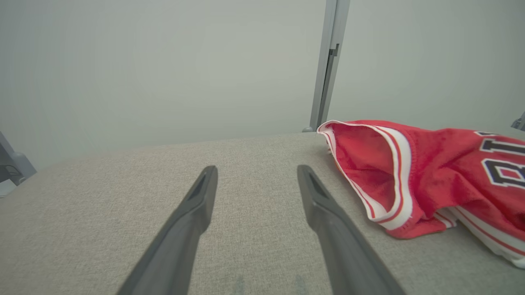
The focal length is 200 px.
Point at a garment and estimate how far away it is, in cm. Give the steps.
Position in the image: (431, 178)
Edges: (415, 236), (430, 130)
Apparent size = sqrt((430 - 415)**2 + (236 - 130)**2) = 107 px
Real size ~ 10.9 cm
Distance from the camera = focal length * real size / apparent size = 200 * 10.9 / 107 = 20.4 cm
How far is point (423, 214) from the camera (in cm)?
19.1
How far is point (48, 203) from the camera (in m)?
0.250
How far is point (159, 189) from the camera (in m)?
0.264
